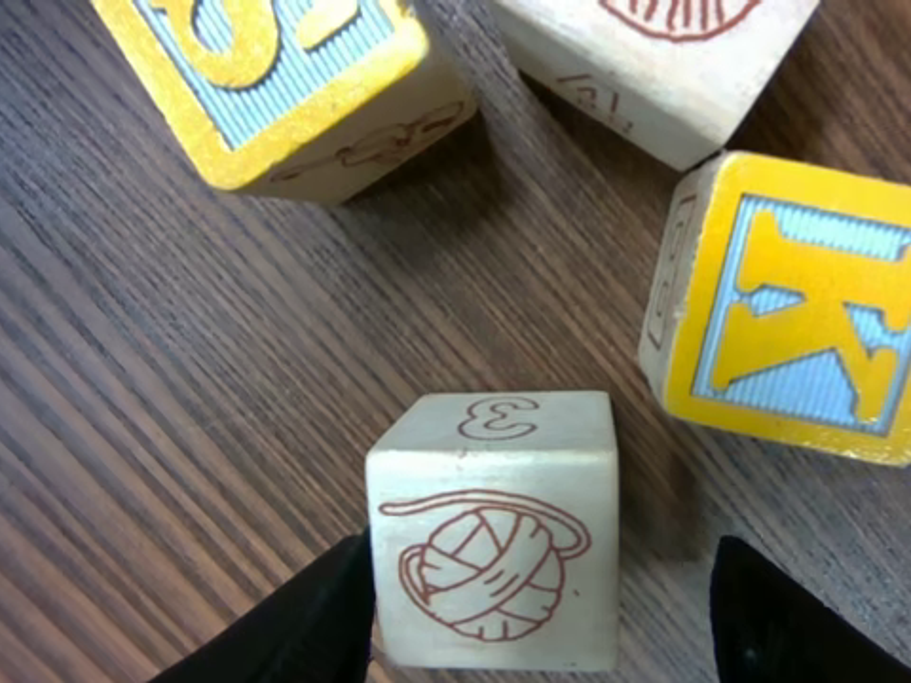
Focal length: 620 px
[INFO] the pale block seen at (655, 55) sideways correction: 1.2cm to the right.
[INFO] gripper move toward the yellow block seen at (278, 76): 2.8cm to the left, 6.9cm up, 0.1cm back.
[INFO] offset from gripper axis to the cream yarn block seen at (494, 551): 0.6cm to the left, 1.5cm up.
[INFO] Image-frame vertical shift to point the gripper at the pale block seen at (655, 55): Up.
